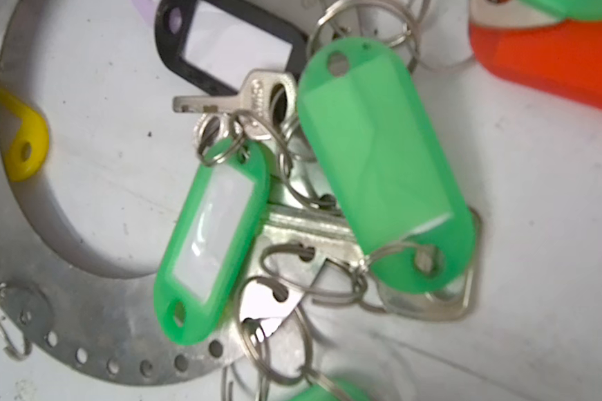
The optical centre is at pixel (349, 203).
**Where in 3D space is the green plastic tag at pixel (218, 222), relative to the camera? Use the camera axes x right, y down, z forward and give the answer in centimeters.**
-2.8, 0.7, 10.8

